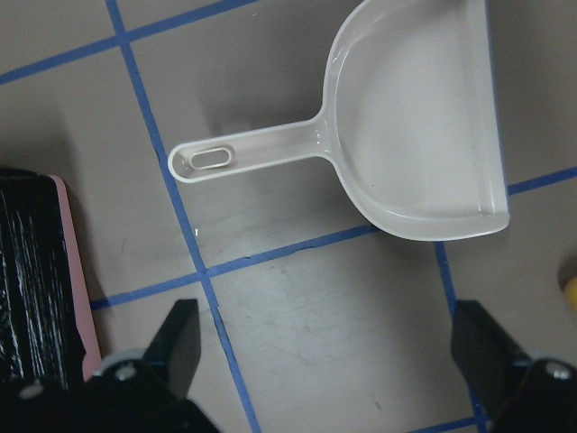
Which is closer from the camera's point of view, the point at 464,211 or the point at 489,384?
the point at 489,384

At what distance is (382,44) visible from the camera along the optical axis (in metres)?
0.386

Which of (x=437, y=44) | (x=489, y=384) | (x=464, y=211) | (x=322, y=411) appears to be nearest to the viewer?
(x=489, y=384)

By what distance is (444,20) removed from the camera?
0.382 m

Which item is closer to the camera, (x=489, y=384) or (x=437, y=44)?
(x=489, y=384)

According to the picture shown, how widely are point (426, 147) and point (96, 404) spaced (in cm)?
36.9

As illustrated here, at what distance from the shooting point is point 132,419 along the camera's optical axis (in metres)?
0.089

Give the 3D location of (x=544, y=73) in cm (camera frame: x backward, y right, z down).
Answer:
(-39.3, 23.2, -13.2)

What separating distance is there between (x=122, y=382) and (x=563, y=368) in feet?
0.327

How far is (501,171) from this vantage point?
15.72 inches

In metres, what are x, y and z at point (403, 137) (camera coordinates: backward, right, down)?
(-0.401, 0.102, -0.073)

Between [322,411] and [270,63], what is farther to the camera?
[322,411]

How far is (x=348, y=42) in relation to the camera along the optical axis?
0.384 metres

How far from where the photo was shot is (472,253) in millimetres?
424

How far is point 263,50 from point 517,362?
359mm

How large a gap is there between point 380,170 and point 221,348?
9.81 inches

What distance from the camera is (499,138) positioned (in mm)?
398

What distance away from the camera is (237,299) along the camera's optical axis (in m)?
0.439

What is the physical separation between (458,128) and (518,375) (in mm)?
333

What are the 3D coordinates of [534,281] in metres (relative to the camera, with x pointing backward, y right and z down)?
(-0.427, 0.242, 0.068)

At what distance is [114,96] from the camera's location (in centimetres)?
40.8

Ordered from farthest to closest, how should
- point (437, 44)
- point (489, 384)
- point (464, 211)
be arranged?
point (464, 211) → point (437, 44) → point (489, 384)

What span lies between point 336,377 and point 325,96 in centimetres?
28.9
